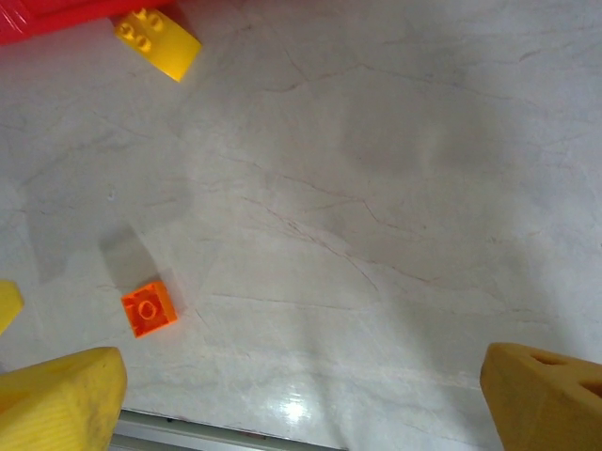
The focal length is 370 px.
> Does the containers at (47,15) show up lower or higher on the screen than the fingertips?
Higher
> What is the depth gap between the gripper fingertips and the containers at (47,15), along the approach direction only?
22.5 cm
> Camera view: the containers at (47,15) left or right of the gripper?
Left
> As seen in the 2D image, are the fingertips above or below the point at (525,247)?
Below
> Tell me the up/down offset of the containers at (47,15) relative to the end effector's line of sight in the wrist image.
9.2 cm up
